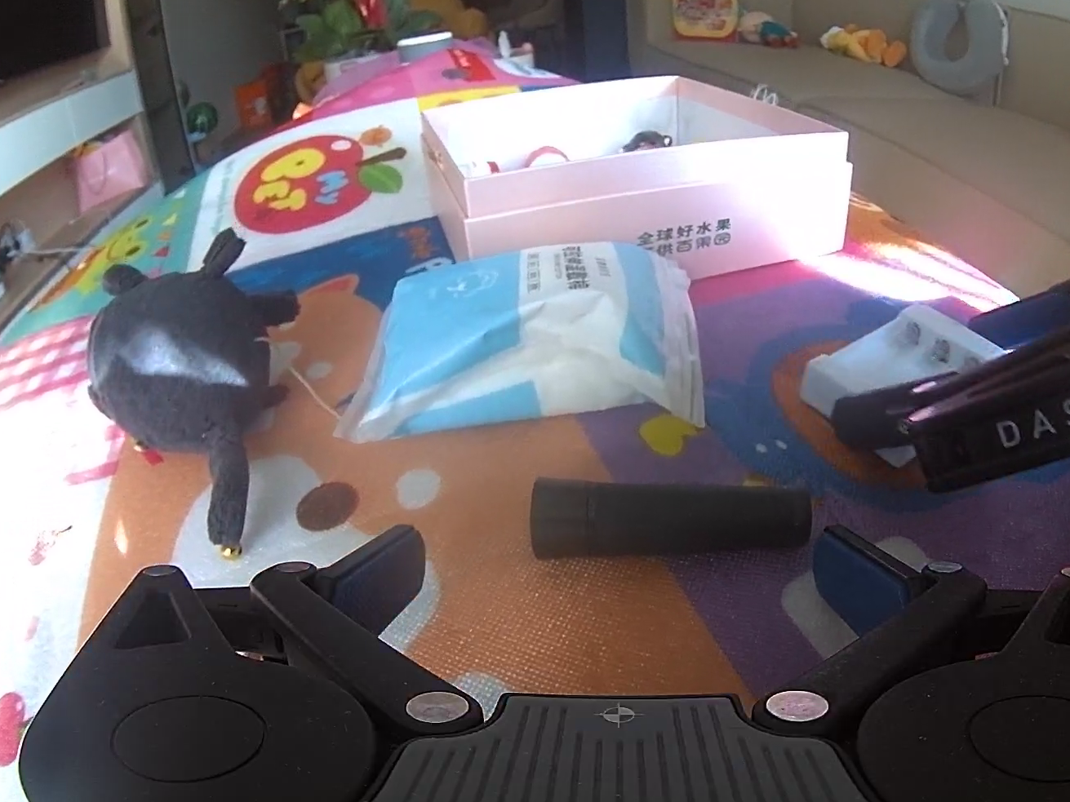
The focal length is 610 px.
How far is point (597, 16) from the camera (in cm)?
213.2
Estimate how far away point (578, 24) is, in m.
2.250
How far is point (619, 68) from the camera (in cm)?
225.7
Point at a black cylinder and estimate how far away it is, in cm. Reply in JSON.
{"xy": [668, 517], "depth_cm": 15.7}
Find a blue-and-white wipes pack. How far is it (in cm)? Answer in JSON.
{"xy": [534, 334], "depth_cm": 19.1}
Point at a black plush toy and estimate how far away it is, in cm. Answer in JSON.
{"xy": [179, 366], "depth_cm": 17.5}
